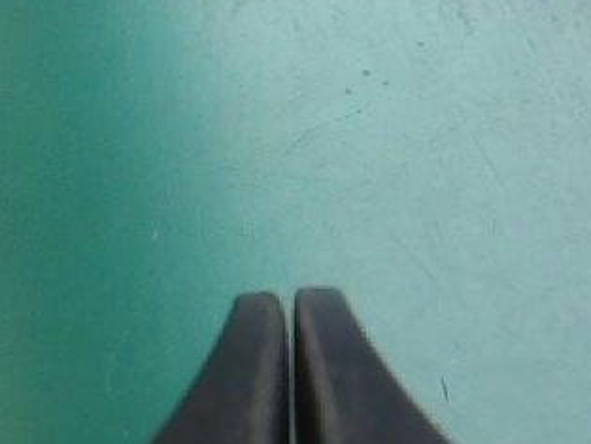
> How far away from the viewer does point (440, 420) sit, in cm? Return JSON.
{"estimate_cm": 30.7}
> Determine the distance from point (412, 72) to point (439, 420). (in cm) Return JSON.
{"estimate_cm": 15.4}
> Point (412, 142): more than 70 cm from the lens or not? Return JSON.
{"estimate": false}
